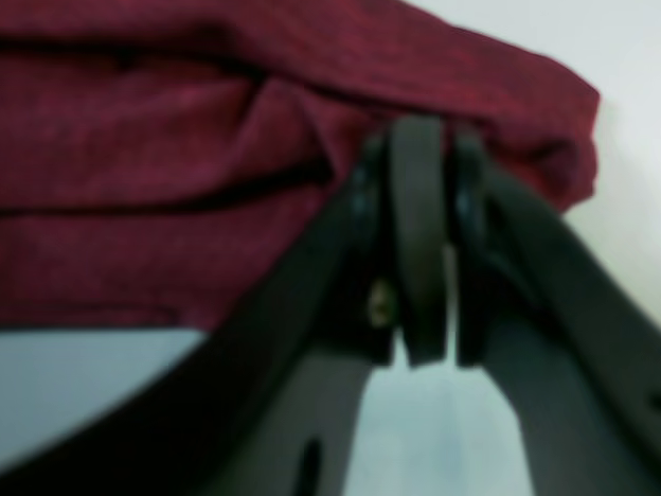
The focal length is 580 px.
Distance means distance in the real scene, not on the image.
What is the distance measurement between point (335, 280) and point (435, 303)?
0.02 meters

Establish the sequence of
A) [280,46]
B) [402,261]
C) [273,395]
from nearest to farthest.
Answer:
[273,395]
[402,261]
[280,46]

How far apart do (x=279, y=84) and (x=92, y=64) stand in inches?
1.58

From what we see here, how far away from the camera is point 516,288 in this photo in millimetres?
73

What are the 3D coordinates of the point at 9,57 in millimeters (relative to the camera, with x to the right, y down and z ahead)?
(-66, -40, 134)

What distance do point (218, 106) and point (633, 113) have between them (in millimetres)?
95

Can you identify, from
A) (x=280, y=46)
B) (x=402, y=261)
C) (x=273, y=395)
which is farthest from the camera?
(x=280, y=46)

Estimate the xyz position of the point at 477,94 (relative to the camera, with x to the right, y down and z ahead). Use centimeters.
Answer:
(3.0, -3.2, 11.5)

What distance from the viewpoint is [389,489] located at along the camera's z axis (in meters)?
0.15

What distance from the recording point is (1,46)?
0.14 m

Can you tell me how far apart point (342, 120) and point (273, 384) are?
72 mm

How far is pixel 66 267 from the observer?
0.447 ft

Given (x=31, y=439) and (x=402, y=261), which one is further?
(x=31, y=439)

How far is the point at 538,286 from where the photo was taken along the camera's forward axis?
0.07 m

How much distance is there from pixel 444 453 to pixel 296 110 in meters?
0.09

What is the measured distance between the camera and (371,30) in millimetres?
120

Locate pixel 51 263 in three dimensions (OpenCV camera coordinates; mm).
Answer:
(-57, 3, 137)

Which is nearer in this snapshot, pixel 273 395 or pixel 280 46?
pixel 273 395

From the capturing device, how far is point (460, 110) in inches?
4.54

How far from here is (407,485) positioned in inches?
5.76

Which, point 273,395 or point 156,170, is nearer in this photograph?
point 273,395

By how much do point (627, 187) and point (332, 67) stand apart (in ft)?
0.25

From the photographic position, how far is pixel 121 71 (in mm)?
132
